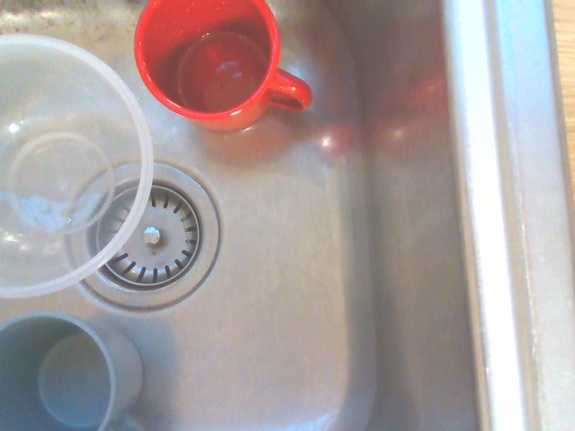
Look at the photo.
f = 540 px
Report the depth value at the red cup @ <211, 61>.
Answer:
399 mm
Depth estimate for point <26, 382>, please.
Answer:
371 mm
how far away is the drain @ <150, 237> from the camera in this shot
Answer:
394 mm
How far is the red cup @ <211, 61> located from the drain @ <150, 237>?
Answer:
136 mm
